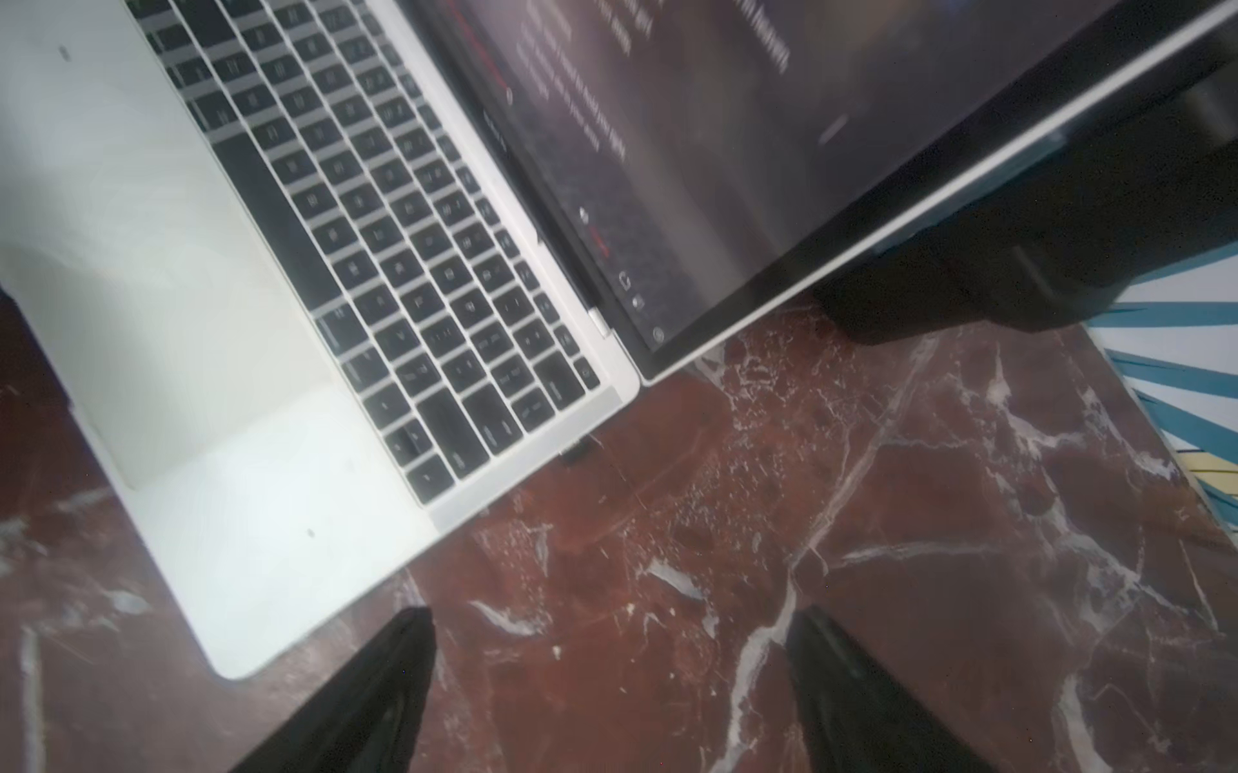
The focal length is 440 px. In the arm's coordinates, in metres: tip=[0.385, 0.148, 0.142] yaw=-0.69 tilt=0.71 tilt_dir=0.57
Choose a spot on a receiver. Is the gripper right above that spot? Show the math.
Receiver: pixel (576, 451)
Where the gripper would land: (544, 544)
Offset right in the picture ≈ 0.015 m
Offset up in the picture ≈ 0.043 m
Picture right, in the arm's axes = (cos(yaw), sin(yaw)) = (cos(-0.69), sin(-0.69)) = (0.771, -0.637)
Picture up, in the arm's axes = (-sin(yaw), cos(yaw)) = (0.637, 0.771)
Move = offset right * picture right + offset up * picture up = 0.015 * (0.771, -0.637) + 0.043 * (0.637, 0.771) = (0.039, 0.024) m
New position = tip + move = (0.385, 0.148) + (0.039, 0.024) = (0.424, 0.172) m
Distance to move = sqrt(0.039^2 + 0.024^2) = 0.046 m
Lined up (within 0.02 m)? 0.046 >= 0.02, so no
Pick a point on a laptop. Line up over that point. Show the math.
Laptop: pixel (200, 267)
Where the gripper would land: (544, 544)
Offset right in the picture ≈ -0.161 m
Offset up in the picture ≈ 0.117 m
Picture right, in the arm's axes = (cos(yaw), sin(yaw)) = (cos(-0.69), sin(-0.69)) = (0.771, -0.637)
Picture up, in the arm's axes = (-sin(yaw), cos(yaw)) = (0.637, 0.771)
Move = offset right * picture right + offset up * picture up = -0.161 * (0.771, -0.637) + 0.117 * (0.637, 0.771) = (-0.050, 0.193) m
New position = tip + move = (0.385, 0.148) + (-0.050, 0.193) = (0.335, 0.341) m
Distance to move = sqrt((-0.050)^2 + 0.193^2) = 0.199 m
Lined up before the move (within 0.02 m)? 0.199 >= 0.02, so no
